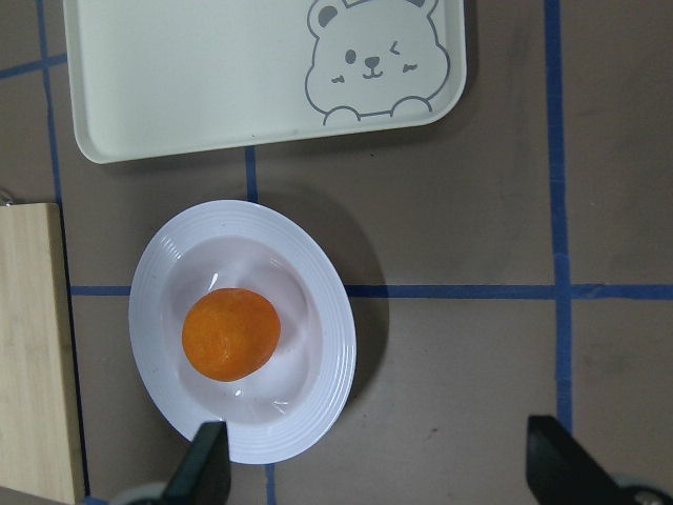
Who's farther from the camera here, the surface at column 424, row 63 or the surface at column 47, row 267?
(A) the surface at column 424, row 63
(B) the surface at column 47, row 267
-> B
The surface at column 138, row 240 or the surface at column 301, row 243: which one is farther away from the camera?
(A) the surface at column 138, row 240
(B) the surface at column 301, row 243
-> A
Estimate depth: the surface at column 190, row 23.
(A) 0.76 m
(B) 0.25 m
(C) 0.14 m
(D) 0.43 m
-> D
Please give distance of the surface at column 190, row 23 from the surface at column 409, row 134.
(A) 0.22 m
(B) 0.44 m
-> A
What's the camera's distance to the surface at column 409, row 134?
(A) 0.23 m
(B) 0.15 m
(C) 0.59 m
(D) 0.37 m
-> D
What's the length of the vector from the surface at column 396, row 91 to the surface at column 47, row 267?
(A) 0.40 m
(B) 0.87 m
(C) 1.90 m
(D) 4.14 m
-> A
